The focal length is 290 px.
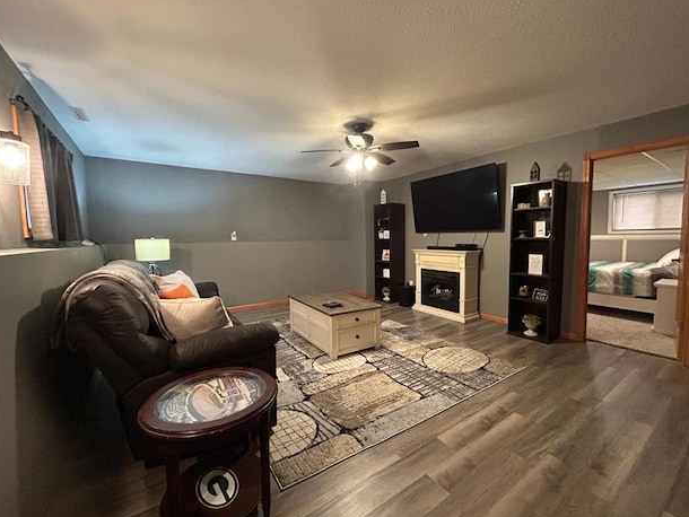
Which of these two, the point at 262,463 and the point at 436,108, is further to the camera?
the point at 436,108

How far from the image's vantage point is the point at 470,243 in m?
4.42

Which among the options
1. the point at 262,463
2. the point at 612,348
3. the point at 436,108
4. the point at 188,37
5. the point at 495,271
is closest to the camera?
the point at 262,463

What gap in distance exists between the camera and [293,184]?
548cm

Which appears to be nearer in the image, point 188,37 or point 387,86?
point 188,37

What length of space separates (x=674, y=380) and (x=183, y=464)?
372cm

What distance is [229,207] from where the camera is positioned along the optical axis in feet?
16.3

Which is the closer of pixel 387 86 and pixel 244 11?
pixel 244 11

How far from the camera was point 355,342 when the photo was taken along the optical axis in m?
3.02

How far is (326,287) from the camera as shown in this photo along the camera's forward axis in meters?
5.90

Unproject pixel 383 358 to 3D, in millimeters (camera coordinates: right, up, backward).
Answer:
(396, -1013, -2932)

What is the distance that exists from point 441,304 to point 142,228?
4656 millimetres

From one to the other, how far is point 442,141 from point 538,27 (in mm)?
1911

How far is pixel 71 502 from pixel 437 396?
216cm

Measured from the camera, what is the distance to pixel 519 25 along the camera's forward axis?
157 cm

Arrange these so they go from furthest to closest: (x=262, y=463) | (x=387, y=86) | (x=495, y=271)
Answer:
(x=495, y=271)
(x=387, y=86)
(x=262, y=463)

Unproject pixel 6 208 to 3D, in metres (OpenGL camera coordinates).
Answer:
(-1.89, 0.28, -1.65)

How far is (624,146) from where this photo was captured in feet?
9.51

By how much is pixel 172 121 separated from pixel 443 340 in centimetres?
369

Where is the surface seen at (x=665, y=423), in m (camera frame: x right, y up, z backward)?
(2.09, -1.07, -1.86)

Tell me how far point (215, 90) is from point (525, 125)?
118 inches

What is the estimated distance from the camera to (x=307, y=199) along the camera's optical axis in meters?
5.64

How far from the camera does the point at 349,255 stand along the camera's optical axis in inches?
241
